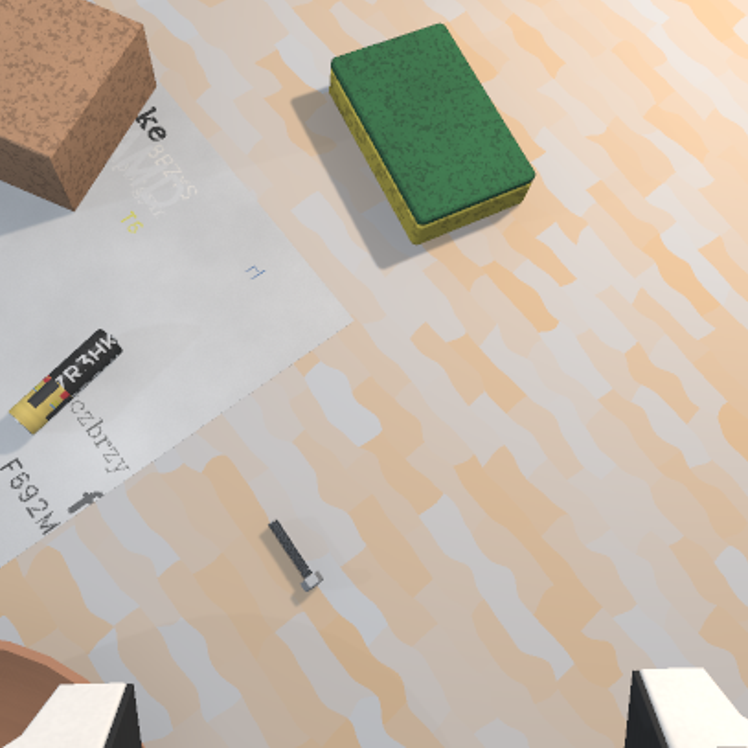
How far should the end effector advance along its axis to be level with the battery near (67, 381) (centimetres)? 24.5 cm
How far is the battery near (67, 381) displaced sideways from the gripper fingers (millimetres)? 131 mm left
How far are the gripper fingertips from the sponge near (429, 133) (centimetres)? 33.2 cm
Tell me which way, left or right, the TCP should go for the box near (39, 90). Left
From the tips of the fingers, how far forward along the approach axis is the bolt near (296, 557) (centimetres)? 21.2 cm
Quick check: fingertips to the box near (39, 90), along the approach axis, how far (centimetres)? 29.9 cm
